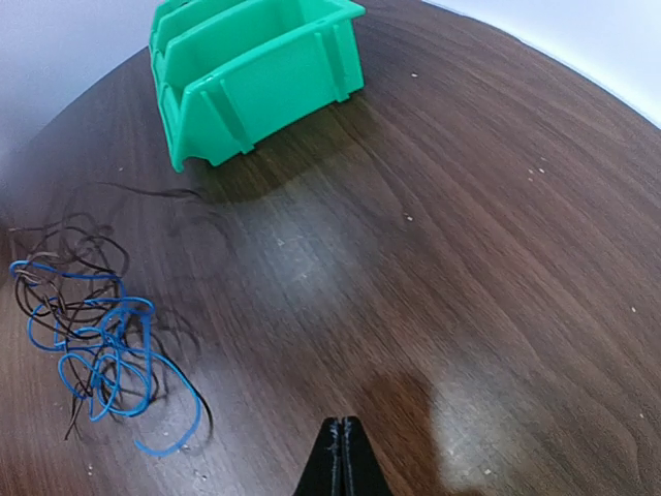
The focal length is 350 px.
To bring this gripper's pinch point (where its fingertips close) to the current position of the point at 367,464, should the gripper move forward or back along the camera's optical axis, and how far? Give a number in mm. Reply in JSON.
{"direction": "back", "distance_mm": 26}

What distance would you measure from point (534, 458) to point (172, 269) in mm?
251

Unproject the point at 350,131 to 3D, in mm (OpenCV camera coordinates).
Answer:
(12, -88, 260)

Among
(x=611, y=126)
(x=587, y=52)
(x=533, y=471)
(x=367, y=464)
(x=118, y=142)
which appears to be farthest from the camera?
(x=118, y=142)

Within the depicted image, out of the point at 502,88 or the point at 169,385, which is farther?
the point at 502,88

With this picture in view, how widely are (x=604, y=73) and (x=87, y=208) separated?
0.544 metres

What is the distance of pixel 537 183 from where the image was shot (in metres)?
0.203

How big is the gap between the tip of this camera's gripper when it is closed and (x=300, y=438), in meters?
0.083

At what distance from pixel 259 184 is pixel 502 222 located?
0.170 meters

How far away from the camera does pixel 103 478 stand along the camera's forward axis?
0.529 ft

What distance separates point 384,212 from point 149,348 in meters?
0.179

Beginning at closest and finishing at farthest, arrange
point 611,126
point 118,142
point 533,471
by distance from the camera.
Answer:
1. point 533,471
2. point 611,126
3. point 118,142

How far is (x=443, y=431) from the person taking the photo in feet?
0.485

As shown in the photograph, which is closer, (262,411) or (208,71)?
(262,411)

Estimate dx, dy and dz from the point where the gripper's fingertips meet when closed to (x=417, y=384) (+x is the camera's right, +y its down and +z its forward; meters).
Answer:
(0.039, 0.015, 0.070)

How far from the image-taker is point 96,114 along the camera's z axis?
415 millimetres

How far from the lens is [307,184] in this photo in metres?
0.242

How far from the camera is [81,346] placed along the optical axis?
8.53 inches

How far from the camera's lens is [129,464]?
0.165 metres

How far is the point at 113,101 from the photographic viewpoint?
1.372 ft

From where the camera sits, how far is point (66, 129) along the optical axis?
42.9cm

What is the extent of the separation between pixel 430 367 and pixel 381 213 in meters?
0.098

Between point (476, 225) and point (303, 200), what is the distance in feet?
0.374

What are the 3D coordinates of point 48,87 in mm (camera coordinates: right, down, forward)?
(-563, -310, 474)

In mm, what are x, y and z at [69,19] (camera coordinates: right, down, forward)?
(-493, -420, 421)

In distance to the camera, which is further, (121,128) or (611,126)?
(121,128)

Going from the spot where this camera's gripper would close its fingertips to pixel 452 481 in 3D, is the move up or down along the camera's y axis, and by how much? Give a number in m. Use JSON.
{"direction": "down", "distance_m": 0.057}
